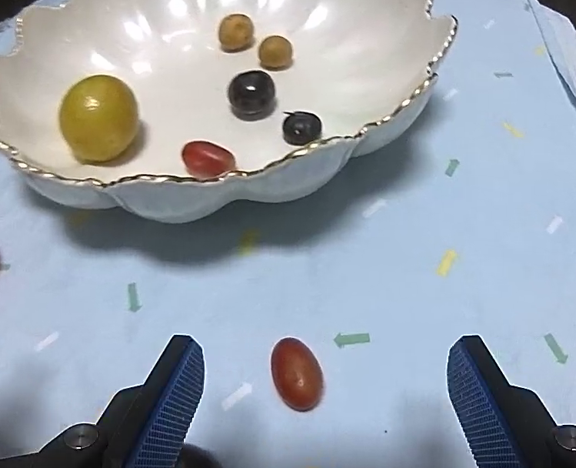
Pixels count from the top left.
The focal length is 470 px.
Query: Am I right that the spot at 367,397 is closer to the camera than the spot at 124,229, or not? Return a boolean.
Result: True
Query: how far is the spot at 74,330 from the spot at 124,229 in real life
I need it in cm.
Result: 6.0 cm
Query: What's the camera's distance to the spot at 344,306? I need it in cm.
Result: 20.3 cm
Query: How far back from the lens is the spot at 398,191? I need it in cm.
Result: 24.0 cm
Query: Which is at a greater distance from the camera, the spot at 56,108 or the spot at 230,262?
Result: The spot at 56,108
